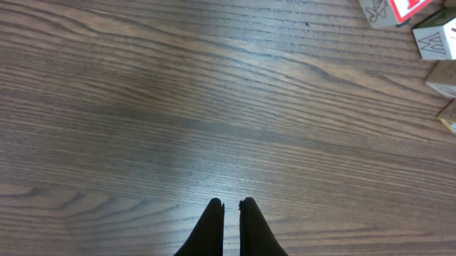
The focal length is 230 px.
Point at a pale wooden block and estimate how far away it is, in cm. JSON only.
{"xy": [434, 33], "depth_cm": 18.0}
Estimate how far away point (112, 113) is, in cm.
19.9
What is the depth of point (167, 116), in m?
0.20
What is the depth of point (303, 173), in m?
0.23
